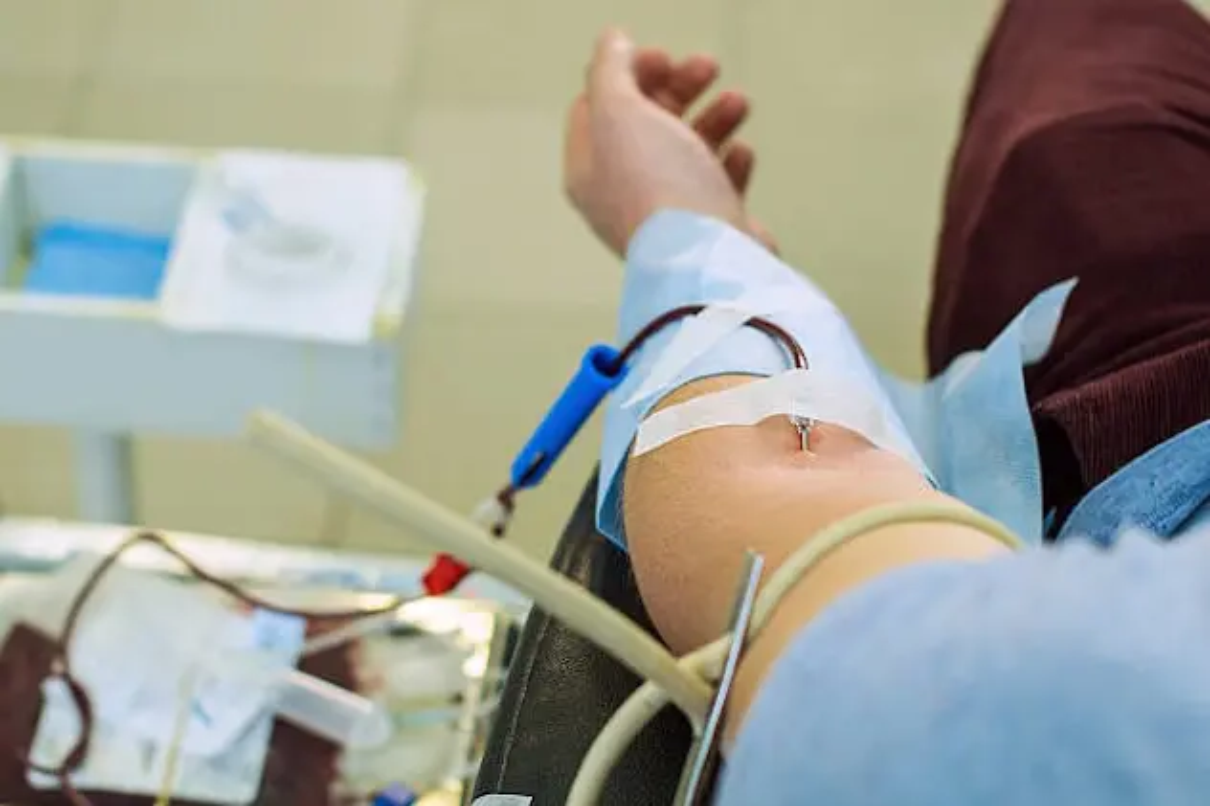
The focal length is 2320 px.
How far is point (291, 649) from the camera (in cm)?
103.7
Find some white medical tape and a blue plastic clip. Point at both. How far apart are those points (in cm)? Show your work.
White medical tape: pixel (787, 404), depth ≈ 79.4 cm
Blue plastic clip: pixel (567, 414), depth ≈ 85.2 cm
Gap in the image plane ≈ 7.7 cm
Depth gap = 85.2 - 79.4 = 5.8 cm
Total distance = √(gap in the image plane² + depth gap²) = √(7.7² + 5.8²) = 9.6 cm
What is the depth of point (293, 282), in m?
1.095
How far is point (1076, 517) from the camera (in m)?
0.848
